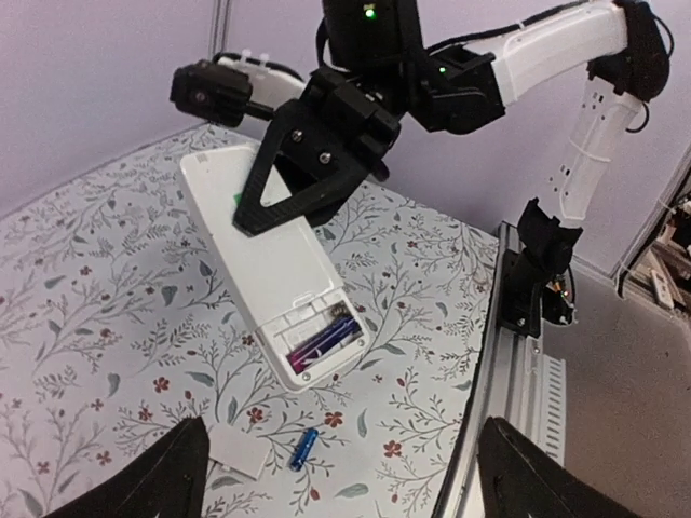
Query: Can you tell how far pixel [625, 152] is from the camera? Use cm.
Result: 52.5
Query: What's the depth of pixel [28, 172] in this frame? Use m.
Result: 0.457
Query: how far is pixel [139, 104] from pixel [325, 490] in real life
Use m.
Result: 0.745
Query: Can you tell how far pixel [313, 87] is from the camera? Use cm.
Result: 20.4
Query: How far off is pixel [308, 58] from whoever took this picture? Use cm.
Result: 70.3
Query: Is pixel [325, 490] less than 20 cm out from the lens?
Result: no
